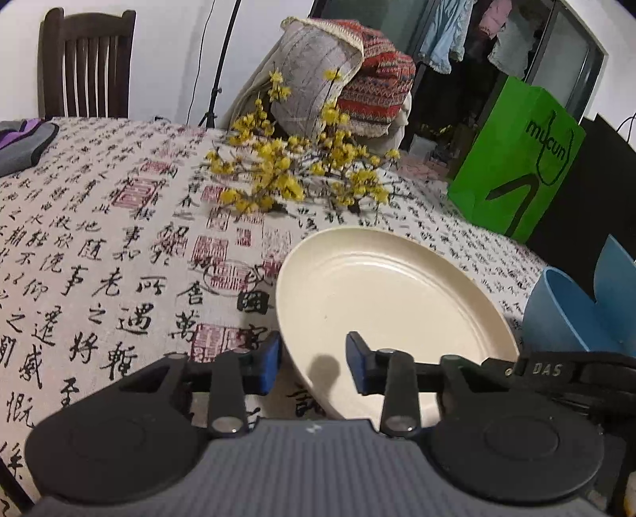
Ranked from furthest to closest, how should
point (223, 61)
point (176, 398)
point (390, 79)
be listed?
point (223, 61)
point (390, 79)
point (176, 398)

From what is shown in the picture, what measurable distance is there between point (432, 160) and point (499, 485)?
159.95 inches

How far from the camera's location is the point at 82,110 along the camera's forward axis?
0.53 m

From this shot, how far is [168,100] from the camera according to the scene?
1.22 m

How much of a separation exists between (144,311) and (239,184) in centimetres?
19.1

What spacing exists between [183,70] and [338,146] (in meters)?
1.47

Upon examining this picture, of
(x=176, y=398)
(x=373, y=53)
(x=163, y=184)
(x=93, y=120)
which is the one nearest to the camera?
(x=176, y=398)

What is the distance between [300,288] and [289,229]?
0.315 ft

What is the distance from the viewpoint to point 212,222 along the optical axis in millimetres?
250

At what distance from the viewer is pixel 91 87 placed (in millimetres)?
530

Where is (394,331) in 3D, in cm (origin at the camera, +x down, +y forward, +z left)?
(4.8, 20.2, -5.6)

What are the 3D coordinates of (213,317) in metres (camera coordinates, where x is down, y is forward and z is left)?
(0.034, 0.180, 0.065)

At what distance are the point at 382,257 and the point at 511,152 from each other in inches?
13.14

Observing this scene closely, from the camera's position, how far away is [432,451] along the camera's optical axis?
0.155ft

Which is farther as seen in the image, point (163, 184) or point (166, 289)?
point (163, 184)

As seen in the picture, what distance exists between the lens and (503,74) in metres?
2.21

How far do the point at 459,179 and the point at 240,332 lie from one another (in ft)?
1.64

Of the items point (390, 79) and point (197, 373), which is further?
point (390, 79)

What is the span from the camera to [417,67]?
6.408 ft

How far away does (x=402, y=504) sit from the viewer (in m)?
0.04

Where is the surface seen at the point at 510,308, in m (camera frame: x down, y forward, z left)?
(0.052, 0.302, -0.236)

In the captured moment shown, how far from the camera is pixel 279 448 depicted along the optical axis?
51 mm
